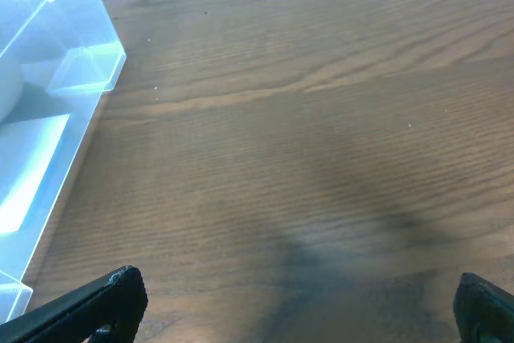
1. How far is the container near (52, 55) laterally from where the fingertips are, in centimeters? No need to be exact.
left: 28cm
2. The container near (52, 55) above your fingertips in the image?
yes
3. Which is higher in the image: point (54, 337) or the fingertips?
the fingertips
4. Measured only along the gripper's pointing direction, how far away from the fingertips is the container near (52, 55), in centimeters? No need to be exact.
about 32cm
